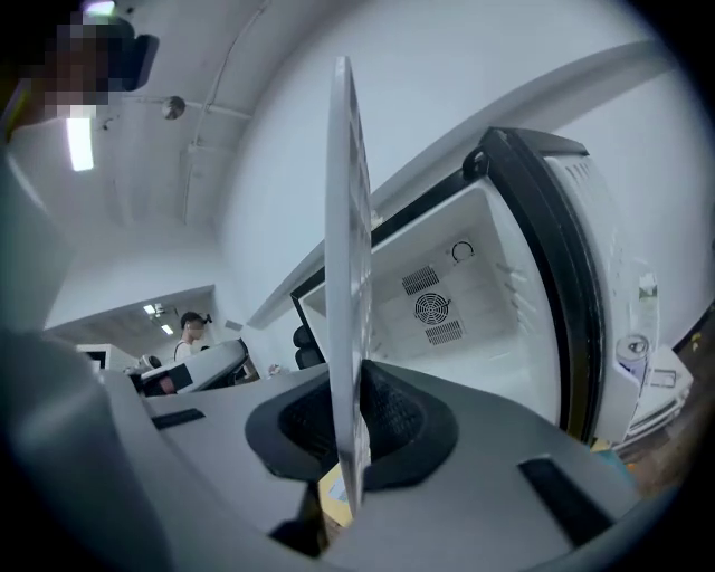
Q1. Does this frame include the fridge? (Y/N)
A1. Y.

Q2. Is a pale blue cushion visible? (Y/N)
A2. N.

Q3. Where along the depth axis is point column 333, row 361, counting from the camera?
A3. 7.4 centimeters.

